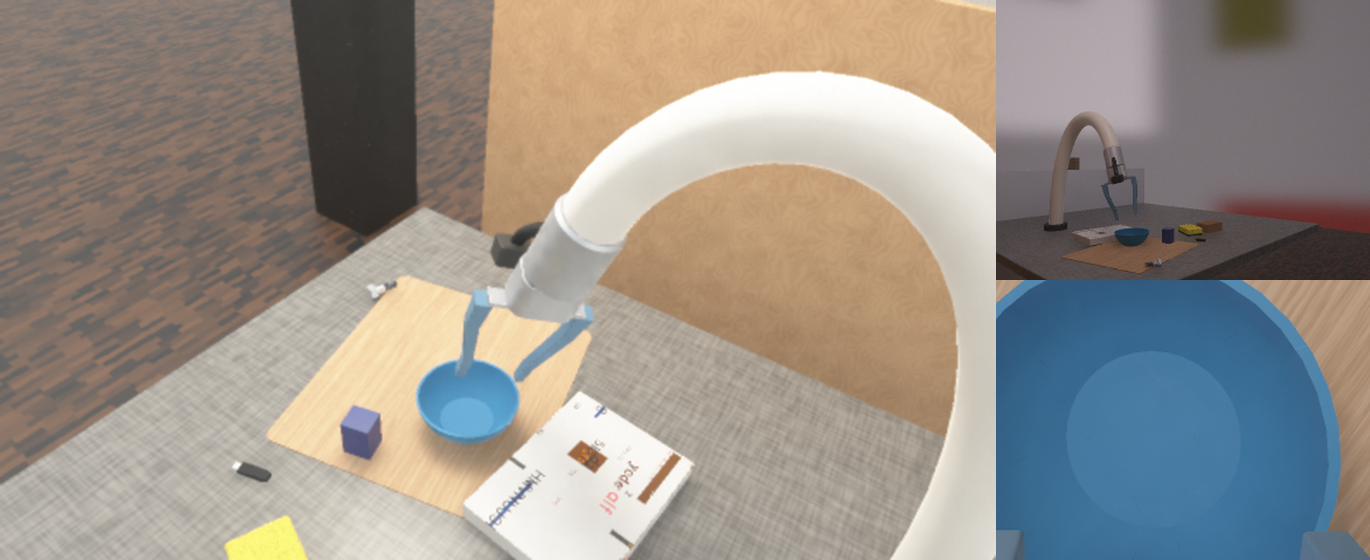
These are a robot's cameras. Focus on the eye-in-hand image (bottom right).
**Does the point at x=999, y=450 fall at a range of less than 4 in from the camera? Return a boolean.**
False

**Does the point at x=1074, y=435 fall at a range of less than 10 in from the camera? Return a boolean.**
True

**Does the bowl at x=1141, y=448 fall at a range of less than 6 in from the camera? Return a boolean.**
False

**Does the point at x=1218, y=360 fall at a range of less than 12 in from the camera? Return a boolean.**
True

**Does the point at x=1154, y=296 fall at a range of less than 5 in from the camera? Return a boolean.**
False

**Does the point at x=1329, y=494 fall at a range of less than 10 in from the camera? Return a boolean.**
True

